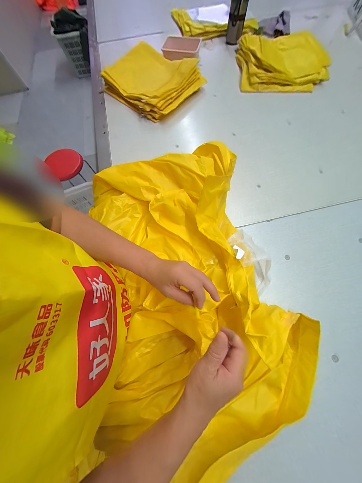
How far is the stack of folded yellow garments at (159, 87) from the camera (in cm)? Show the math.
Edge pixels: (134, 111), (197, 58)
Physical span ≈ 35.0 cm
Apparent span = √((197 - 134)² + (111 - 58)²) = 82 px
Focal length ≈ 160 px
Distance = focal length · physical span / apparent span = 160 · 35.0 / 82 = 68.3 cm
